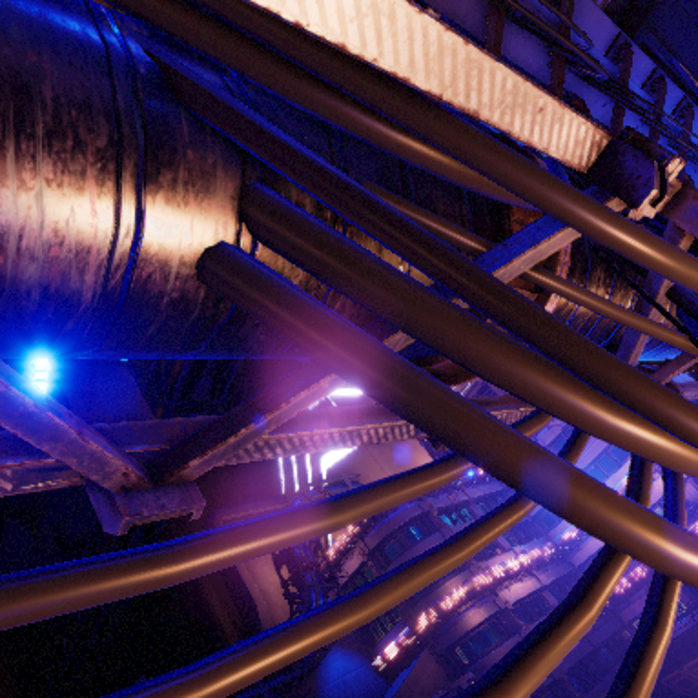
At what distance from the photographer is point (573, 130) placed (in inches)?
111

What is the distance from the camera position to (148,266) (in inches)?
84.3

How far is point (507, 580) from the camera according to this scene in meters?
37.2

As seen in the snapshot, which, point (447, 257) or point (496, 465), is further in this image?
point (496, 465)

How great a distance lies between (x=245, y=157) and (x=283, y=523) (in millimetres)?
1382

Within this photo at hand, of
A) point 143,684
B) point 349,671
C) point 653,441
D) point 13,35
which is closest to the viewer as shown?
point 143,684

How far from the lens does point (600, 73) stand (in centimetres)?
685

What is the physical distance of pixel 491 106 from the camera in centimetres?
242

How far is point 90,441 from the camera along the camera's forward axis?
6.65 feet

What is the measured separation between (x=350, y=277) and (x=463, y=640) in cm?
3660

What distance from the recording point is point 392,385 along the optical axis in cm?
217

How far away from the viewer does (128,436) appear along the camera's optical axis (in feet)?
8.44

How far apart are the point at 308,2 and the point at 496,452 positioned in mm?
1522

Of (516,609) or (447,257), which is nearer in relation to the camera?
(447,257)

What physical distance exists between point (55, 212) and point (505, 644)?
121ft

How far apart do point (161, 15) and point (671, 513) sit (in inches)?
146

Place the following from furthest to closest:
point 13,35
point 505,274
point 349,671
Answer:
point 349,671 → point 505,274 → point 13,35

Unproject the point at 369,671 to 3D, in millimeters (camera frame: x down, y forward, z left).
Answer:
(21625, 36287, -1370)

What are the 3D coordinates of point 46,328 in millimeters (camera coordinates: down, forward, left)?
(-61, 2090, 1095)

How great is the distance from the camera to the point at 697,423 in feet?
6.20

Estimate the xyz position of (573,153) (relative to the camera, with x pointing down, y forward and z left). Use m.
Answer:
(-0.87, 2.94, -1.04)

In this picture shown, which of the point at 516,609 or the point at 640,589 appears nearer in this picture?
the point at 516,609

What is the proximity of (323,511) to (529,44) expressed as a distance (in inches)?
335
